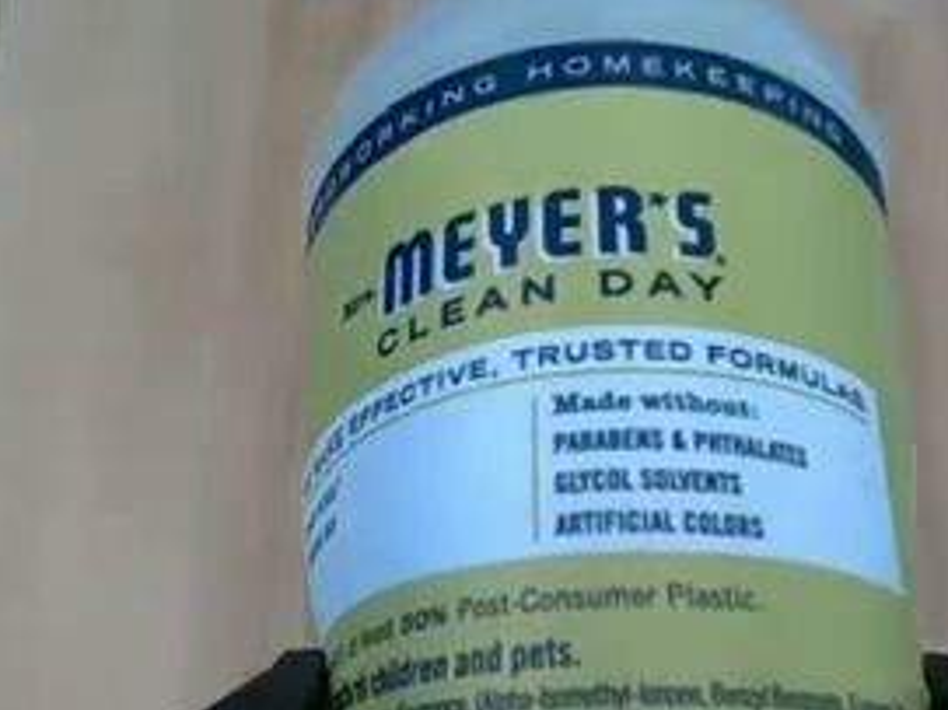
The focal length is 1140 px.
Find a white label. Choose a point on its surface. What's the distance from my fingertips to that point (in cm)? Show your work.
Where the fingertips would meet: at (632, 704), depth ≈ 10.9 cm
White label: at (575, 442), depth ≈ 8.7 cm
Forward = object depth − fingertip depth = 8.7 − 10.9 = -2.2 cm
Right of the fingertips ≈ -0.6 cm
Down from the fingertips ≈ -2.4 cm
Total distance = √(forward² + right² + down²) = √((-2.2)² + (-0.6)² + (-2.4)²) = 3.3 cm
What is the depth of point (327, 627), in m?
0.098
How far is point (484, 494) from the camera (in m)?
0.088
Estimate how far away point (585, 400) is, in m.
0.088
